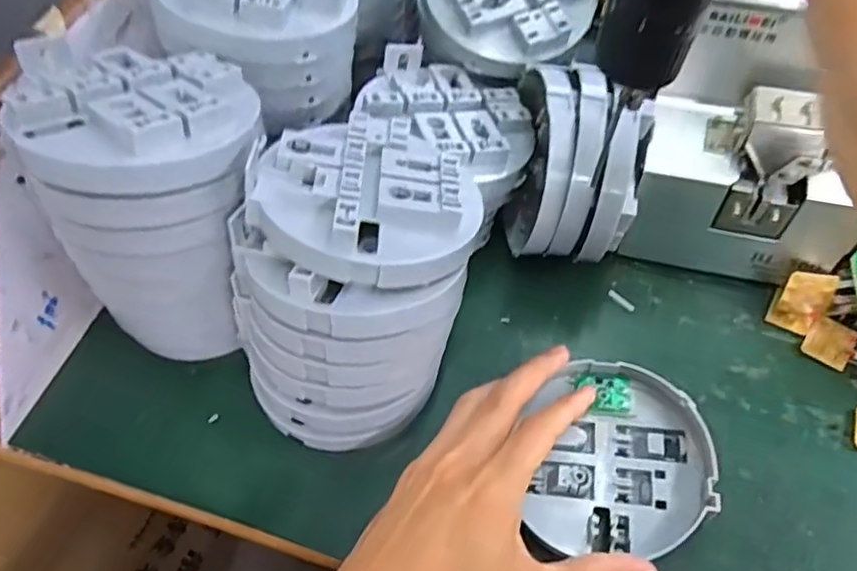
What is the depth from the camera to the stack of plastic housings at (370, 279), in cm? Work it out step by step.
Edges: (357, 108), (357, 448)
Real size parallel to the image plane ≈ 17.2 cm
Size in pixels = 448 - 108 = 340 px
Focal length ≈ 620 px
Depth = focal length · real size / size in pixels = 620 · 17.2 / 340 = 31.4 cm
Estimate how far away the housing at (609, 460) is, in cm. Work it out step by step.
Edges: (621, 361), (621, 552)
Real size parallel to the image plane ≈ 9.7 cm
Size in pixels = 552 - 361 = 191 px
Depth = focal length · real size / size in pixels = 620 · 9.7 / 191 = 31.5 cm
